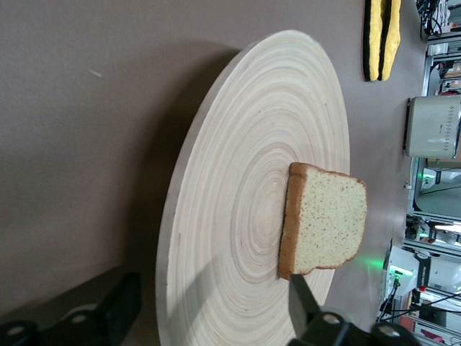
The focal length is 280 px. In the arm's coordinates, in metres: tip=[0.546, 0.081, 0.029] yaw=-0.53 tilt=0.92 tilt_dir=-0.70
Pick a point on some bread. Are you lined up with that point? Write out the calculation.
Bread: at (325, 207)
Going straight down, the gripper lands at: (199, 274)
Offset right in the picture ≈ 0.177 m
Offset up in the picture ≈ -0.003 m
Picture right, in the arm's axes = (cos(yaw), sin(yaw)) = (cos(-0.53), sin(-0.53)) = (0.863, -0.506)
Picture up, in the arm's axes = (-sin(yaw), cos(yaw)) = (0.506, 0.863)
Move = offset right × picture right + offset up × picture up = 0.177 × (0.863, -0.506) + (-0.003) × (0.506, 0.863) = (0.151, -0.092) m
Goal = tip + move = (0.546, 0.081) + (0.151, -0.092) = (0.697, -0.011) m
Distance to move = √(0.151² + (-0.092)²) = 0.177 m
Lined up (within 0.02 m)? 0.177 ≥ 0.02, so no
